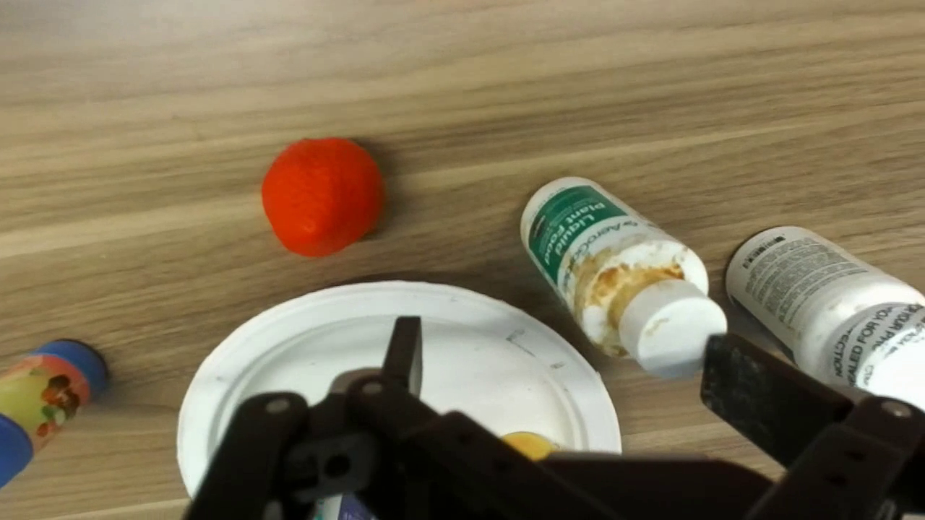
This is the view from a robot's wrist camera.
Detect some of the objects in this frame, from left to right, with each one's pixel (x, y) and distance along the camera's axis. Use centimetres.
1. blue-capped bottle: [40, 393]; 22.2 cm
2. red clay ball: [320, 197]; 18.1 cm
3. white plate: [485, 358]; 26.0 cm
4. white plastic bottle: [631, 287]; 15.3 cm
5. white plant food bottle: [829, 310]; 18.6 cm

